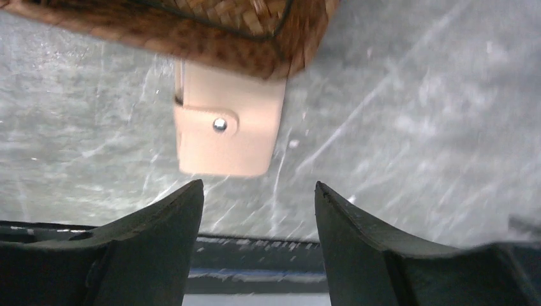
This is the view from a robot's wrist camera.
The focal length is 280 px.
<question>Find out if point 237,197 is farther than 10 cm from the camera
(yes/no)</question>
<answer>Yes.</answer>
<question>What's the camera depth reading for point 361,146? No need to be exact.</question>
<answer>26 cm.</answer>
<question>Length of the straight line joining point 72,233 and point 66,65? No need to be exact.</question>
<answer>18 cm.</answer>
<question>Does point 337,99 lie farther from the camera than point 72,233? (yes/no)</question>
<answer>No.</answer>
